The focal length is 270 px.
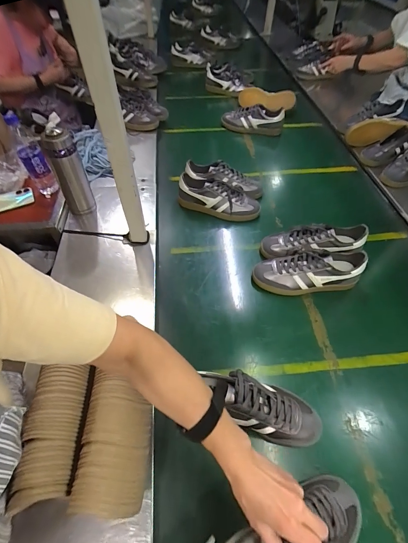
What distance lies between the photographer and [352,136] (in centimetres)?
103.7

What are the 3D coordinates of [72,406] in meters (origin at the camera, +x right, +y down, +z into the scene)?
(-0.189, 0.195, 0.393)

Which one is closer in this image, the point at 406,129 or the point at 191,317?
the point at 191,317

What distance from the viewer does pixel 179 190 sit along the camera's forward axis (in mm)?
884

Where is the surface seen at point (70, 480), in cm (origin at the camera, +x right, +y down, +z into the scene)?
(-17.4, 27.1, 35.7)

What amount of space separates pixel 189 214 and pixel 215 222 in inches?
3.65

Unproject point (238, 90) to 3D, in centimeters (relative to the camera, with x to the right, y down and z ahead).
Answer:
(16.8, -88.1, 131.6)

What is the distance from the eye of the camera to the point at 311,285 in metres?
0.69

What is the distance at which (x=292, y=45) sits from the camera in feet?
6.68

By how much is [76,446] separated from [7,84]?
1.55 m

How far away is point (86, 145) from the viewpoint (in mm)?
1036

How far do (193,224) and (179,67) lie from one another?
1252 millimetres

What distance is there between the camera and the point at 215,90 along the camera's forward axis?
4.617 feet

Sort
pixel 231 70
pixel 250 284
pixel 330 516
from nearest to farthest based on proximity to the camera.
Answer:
pixel 330 516
pixel 250 284
pixel 231 70

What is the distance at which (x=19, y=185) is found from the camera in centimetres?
86.2

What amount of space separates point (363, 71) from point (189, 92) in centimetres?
89.4

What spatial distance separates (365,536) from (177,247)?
0.70 m

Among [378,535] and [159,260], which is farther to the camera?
[159,260]

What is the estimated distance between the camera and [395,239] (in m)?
0.82

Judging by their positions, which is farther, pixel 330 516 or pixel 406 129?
pixel 406 129

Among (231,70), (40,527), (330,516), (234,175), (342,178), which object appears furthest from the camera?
(231,70)

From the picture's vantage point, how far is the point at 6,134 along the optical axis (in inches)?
35.01

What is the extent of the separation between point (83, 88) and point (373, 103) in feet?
4.36
